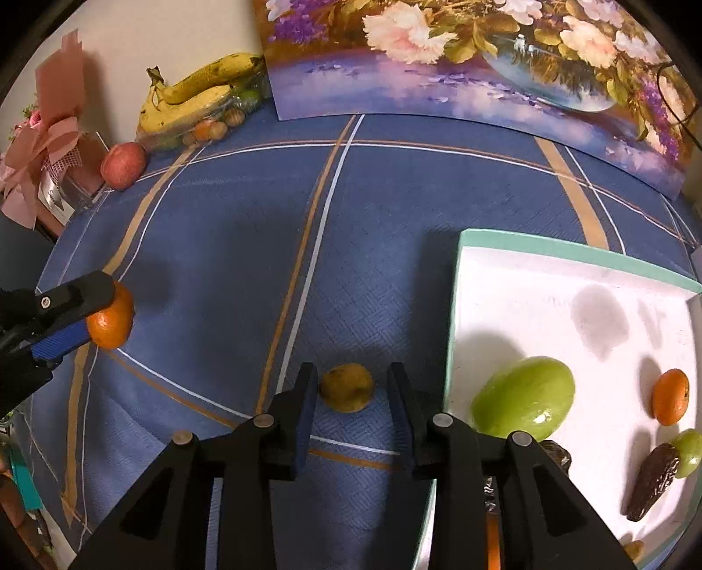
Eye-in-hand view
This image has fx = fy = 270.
Range to point (324,124)? I need it in inches. A rough figure will do. Tell me briefly.
Answer:
Seen from the camera, point (324,124) lies at a depth of 9 in.
Ranking point (537,425) and point (385,191) by distance from the camera, which comes out farther? Tell me briefly.
Answer:
Seen from the camera, of point (537,425) and point (385,191) the further one is point (385,191).
Say the depth of point (425,290). I need it in inches. A rough figure will do. Tell me briefly.
Answer:
The distance between the lens and point (425,290) is 6 in.
How far is it from point (526,285) over to point (385,191)? I need it in inches. A rough figure will do. Tell me briefly.
Answer:
A straight line from point (526,285) to point (385,191) would be 4 in long.
Distance from point (509,447) to point (152,447)? I need it in inches. A rough figure will do. Tell me briefly.
Answer:
Straight-line distance, point (152,447) to point (509,447): 8 in.
Is point (526,285) farther from the camera than point (509,447), or is it the other way around? Tell me briefly.
Answer:
Of point (526,285) and point (509,447), the camera is farther from point (526,285).
Estimate the distance that separates point (324,124) and point (425,290). I need it in inches. A rough figure will do. Tell me briefly.
Answer:
As the crow flies, point (324,124) to point (425,290) is 8 in.
Guess how far point (152,447) is from the lens. I need it in inches. A rough figure will do. Tell me briefly.
Answer:
The distance between the lens and point (152,447) is 5 in.
